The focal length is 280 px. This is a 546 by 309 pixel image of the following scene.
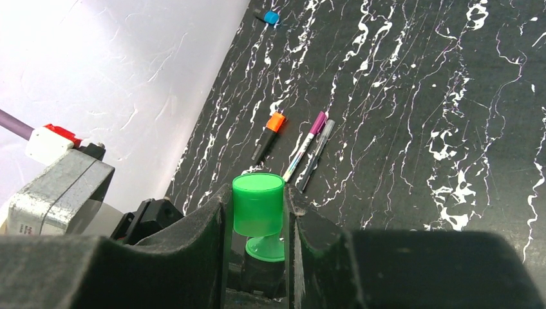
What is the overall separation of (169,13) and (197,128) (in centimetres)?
28.3

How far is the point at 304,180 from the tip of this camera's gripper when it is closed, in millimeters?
314

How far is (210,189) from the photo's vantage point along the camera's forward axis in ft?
1.974

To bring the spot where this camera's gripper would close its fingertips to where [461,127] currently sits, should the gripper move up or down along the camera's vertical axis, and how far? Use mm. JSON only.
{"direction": "up", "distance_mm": 55}

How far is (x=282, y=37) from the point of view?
630 millimetres

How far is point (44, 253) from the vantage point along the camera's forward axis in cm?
3.3

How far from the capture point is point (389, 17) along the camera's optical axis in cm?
46.9

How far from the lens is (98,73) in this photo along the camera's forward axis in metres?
0.588

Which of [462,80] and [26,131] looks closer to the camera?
[26,131]

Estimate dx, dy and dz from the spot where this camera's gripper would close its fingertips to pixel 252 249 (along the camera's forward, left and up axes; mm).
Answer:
(11, 4, -35)

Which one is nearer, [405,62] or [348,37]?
[405,62]

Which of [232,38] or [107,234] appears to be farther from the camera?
[232,38]

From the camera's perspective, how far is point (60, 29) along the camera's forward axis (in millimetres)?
531

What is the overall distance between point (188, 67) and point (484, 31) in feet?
2.035

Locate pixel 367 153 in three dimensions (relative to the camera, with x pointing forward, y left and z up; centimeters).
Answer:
(40.8, -13.8, 0.6)

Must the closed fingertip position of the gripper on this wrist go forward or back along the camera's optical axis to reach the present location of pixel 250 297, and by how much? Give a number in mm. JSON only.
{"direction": "forward", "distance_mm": 30}

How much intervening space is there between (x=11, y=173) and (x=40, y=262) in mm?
672

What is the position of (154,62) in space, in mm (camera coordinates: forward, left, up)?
(664, 284, 228)

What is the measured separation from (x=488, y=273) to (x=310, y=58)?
0.563 m

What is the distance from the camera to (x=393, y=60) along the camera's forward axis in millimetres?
437

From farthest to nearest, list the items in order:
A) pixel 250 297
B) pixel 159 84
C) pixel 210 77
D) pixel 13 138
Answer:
pixel 210 77, pixel 159 84, pixel 13 138, pixel 250 297

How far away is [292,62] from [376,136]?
0.265m

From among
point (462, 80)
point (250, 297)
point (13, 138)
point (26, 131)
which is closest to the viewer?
point (26, 131)

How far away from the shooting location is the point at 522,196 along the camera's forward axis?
28.6 centimetres

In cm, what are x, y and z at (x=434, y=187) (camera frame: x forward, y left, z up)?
(33.9, -19.7, -3.6)

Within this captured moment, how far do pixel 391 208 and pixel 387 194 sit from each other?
0.74 inches

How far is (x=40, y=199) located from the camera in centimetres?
11.5
